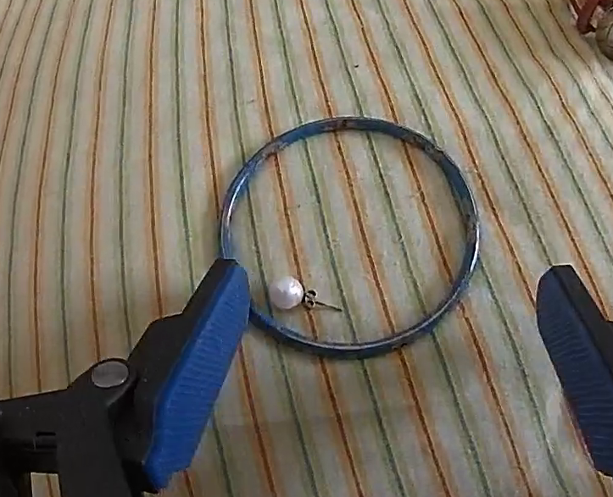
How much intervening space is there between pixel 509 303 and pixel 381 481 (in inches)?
2.22

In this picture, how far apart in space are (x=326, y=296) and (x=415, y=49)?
0.092 m

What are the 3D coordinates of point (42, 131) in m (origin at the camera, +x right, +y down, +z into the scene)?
(-0.092, -0.035, 0.161)

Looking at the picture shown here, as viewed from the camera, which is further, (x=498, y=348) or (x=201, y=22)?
(x=201, y=22)

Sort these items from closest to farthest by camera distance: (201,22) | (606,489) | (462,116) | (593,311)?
(593,311) → (606,489) → (462,116) → (201,22)

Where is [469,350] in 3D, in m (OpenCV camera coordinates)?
(0.039, 0.027, 0.125)

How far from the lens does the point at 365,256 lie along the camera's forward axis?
0.451 feet

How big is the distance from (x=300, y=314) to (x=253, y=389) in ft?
0.074

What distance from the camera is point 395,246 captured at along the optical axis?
0.138 meters

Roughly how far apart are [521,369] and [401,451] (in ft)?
0.119

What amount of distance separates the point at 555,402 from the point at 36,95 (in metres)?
0.191

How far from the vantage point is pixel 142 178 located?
0.494 feet

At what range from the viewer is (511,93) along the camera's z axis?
157mm

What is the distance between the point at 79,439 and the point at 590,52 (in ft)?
0.643

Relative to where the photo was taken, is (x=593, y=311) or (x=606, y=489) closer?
(x=593, y=311)

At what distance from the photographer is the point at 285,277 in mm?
132

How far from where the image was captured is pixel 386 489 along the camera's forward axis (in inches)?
4.46

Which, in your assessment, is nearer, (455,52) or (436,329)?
(436,329)

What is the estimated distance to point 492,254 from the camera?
0.136m

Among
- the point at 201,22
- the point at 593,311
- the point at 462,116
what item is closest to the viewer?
the point at 593,311

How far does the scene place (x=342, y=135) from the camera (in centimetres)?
15.4

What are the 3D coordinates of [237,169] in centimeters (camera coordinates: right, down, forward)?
(-2.0, -2.2, 15.1)

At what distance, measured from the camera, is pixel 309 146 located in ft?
0.502
